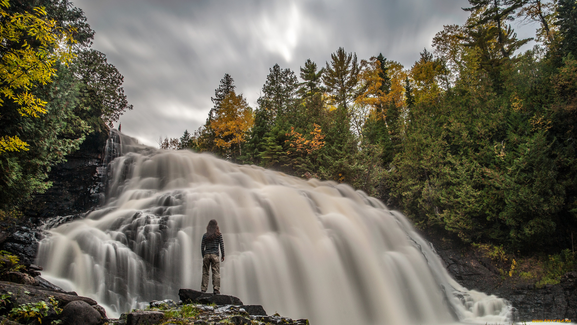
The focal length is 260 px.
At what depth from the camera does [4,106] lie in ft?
28.1

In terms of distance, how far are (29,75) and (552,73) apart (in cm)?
2273

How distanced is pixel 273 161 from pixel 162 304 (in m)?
18.0

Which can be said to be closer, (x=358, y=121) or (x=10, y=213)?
(x=10, y=213)

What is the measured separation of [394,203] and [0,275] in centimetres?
1981

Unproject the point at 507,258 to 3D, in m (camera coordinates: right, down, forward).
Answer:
(11.30, 4.98, 13.50)

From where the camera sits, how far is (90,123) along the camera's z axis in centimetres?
1731

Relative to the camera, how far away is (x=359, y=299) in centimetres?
900

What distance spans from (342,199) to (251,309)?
35.1 ft

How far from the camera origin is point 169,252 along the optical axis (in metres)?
8.48

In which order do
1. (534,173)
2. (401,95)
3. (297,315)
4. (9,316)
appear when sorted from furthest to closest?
1. (401,95)
2. (534,173)
3. (297,315)
4. (9,316)

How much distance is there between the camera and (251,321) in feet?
14.5

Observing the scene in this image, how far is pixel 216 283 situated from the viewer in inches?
251

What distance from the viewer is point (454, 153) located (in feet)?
56.3

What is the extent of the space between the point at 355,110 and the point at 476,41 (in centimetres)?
1309

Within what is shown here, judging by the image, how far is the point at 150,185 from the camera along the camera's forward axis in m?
16.7

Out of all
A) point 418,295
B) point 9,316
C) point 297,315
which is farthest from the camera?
point 418,295

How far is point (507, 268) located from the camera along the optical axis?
13.3 metres

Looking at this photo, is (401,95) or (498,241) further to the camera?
(401,95)

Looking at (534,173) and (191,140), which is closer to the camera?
(534,173)

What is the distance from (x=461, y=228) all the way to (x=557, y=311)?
15.9 ft

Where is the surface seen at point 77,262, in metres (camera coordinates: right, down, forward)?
(-6.18, 2.92, 7.65)

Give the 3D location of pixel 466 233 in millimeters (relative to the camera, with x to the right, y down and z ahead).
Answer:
(10036, 4006, 14727)
